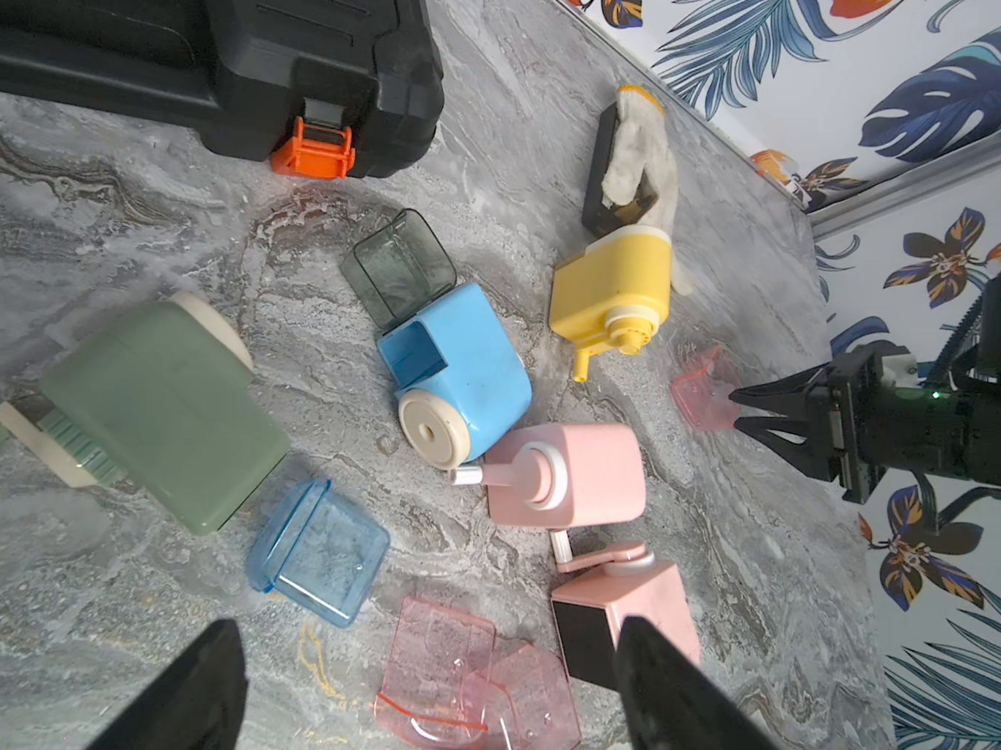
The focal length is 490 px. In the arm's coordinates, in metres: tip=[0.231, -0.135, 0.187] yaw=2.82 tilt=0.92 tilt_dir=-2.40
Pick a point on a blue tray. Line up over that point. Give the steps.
Blue tray: pixel (323, 551)
Where the gripper would land: (235, 580)
Offset right in the image ≈ 0.033 m
Offset up in the image ≈ 0.013 m
Image right, in the arm's axes = (cos(yaw), sin(yaw)) = (cos(2.82), sin(2.82)) = (-0.949, 0.316)
Image up, in the arm's axes = (-sin(yaw), cos(yaw)) = (-0.316, -0.949)
Move = offset right · image right + offset up · image up = 0.033 · (-0.949, 0.316) + 0.013 · (-0.316, -0.949) = (-0.035, -0.002) m
Goal = tip + move = (0.231, -0.135) + (-0.035, -0.002) = (0.196, -0.137) m
Length of the move = √((-0.035)² + (-0.002)²) = 0.035 m
Already lined up (within 0.02 m)? 0.035 ≥ 0.02, so no
